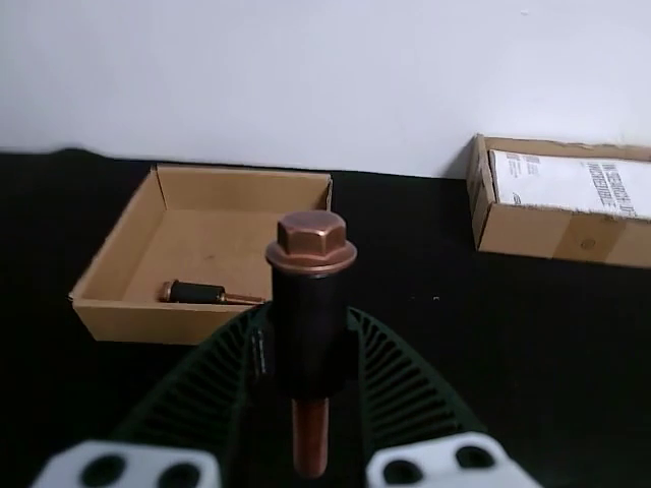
Looking at this photo, what's the depth of pixel x=344, y=411?
(a) 0.168 m
(b) 0.105 m
(c) 0.436 m
(d) 0.271 m
d
Looking at this photo, what's the depth of pixel x=539, y=422?
(a) 0.270 m
(b) 0.402 m
a
Looking at this photo, what's the depth of the black sleeve @ x=307, y=337?
(a) 0.115 m
(b) 0.064 m
a
Looking at this photo, what's the depth of pixel x=237, y=332?
(a) 0.114 m
(b) 0.165 m
a
Looking at this photo, what's the depth of the copper bolt @ x=310, y=243?
(a) 0.073 m
(b) 0.167 m
(c) 0.110 m
c
Looking at this photo, what's the depth of pixel x=107, y=100?
(a) 0.429 m
(b) 0.196 m
a
I need the depth offset of pixel x=176, y=226 relative to pixel x=387, y=315, please.
(a) 0.031 m
(b) 0.063 m
b
Estimate the distance between the camera and pixel x=590, y=177.
(a) 0.377 m
(b) 0.246 m
a
